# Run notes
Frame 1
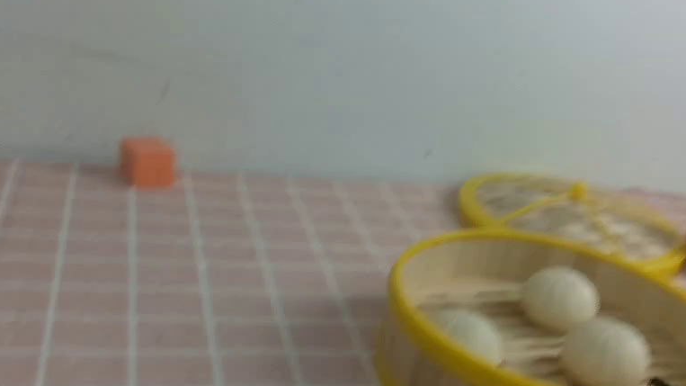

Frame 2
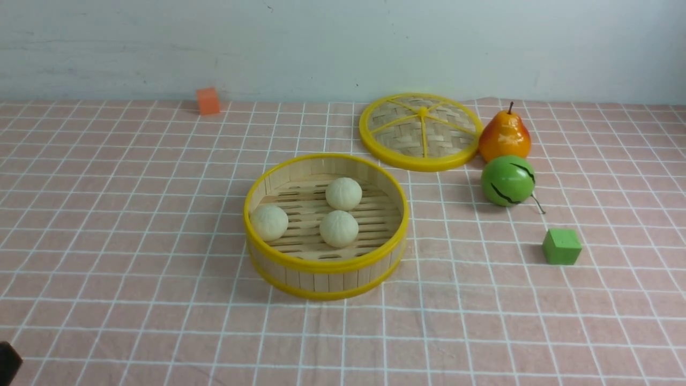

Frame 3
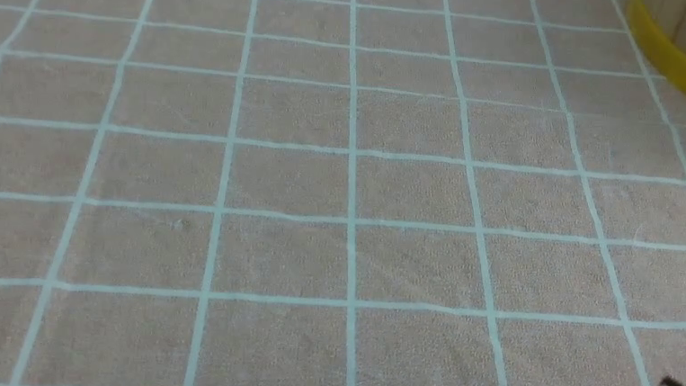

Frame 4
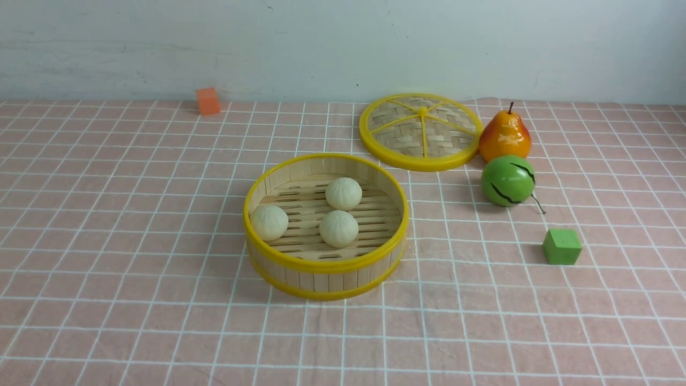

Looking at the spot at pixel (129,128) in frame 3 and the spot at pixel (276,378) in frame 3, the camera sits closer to the spot at pixel (276,378) in frame 3.
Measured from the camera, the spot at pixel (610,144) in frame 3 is 35.8 cm away.
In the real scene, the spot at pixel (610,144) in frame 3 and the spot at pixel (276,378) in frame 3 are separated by 19.5 cm, point to point.
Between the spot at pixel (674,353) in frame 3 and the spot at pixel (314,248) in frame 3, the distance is 12.9 cm.
